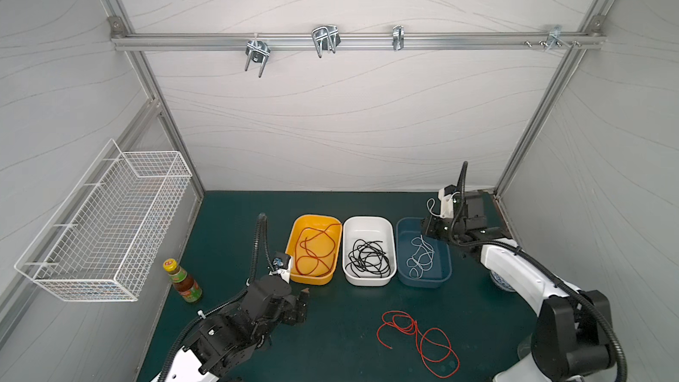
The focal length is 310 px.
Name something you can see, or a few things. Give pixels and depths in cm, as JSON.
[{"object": "tangled cable bundle", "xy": [433, 346], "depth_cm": 85.8}, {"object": "horizontal metal rail", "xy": [119, 41], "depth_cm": 78.6}, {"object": "sauce bottle yellow cap", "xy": [184, 284], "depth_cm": 85.3}, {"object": "small metal bracket", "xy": [398, 39], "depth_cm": 80.1}, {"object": "right metal hook bracket", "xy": [555, 36], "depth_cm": 78.2}, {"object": "white wire basket", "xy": [104, 241], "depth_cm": 69.3}]
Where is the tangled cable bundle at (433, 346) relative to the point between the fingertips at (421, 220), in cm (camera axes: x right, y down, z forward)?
1.7, 34.4, -5.7
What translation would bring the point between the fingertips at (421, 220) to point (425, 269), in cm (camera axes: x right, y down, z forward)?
3.5, 15.7, 9.0
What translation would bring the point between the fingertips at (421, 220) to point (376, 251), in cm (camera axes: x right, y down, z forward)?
-11.6, 10.4, 14.2
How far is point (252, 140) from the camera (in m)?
1.079
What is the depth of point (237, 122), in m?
1.025
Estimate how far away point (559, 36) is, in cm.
78.3
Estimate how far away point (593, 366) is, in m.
0.459
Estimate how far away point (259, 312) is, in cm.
50.7
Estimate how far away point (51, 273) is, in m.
0.578
